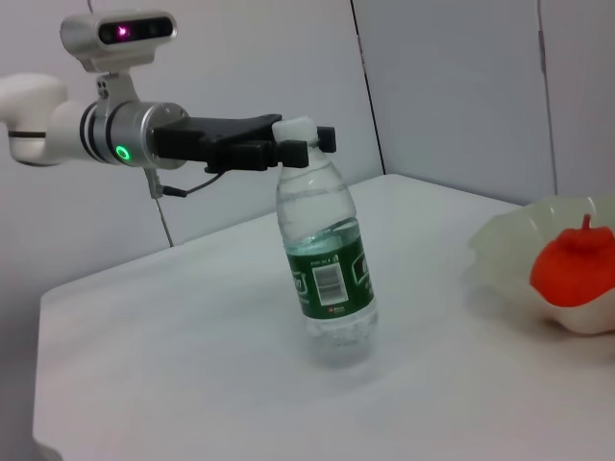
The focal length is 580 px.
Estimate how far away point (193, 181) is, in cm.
92.8
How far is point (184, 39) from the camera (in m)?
0.871
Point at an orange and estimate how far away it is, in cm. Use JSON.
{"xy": [577, 264], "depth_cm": 46.7}
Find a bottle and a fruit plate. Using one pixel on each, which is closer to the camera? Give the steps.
Bottle: at (328, 268), depth ≈ 44.7 cm
Fruit plate: at (501, 246), depth ≈ 56.1 cm
Comparison: 44.7 < 56.1
Closer: bottle
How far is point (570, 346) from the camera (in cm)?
46.2
